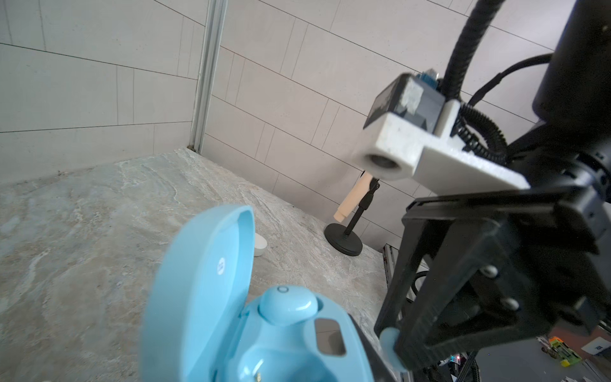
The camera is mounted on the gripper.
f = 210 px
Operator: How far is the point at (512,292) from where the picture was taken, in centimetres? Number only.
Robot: 11.3
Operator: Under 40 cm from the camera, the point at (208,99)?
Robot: no
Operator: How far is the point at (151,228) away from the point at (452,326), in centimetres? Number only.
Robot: 45.1
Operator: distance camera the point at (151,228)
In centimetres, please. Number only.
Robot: 39.7
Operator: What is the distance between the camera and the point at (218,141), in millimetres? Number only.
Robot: 750
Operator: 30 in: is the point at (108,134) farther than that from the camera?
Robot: no
